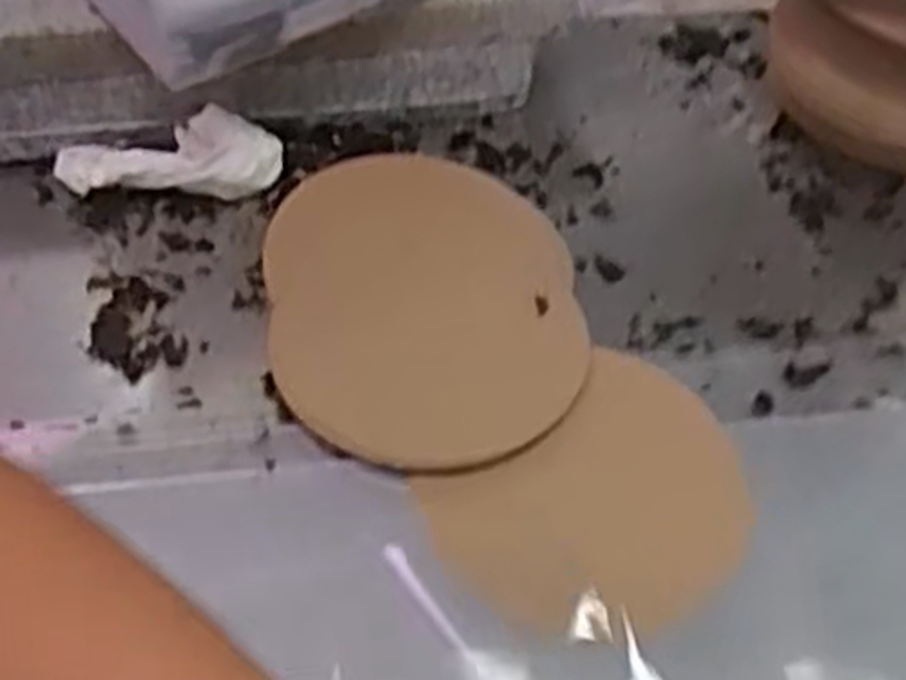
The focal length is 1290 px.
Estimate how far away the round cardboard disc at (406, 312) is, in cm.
61.5
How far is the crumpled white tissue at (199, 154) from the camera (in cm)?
65.7
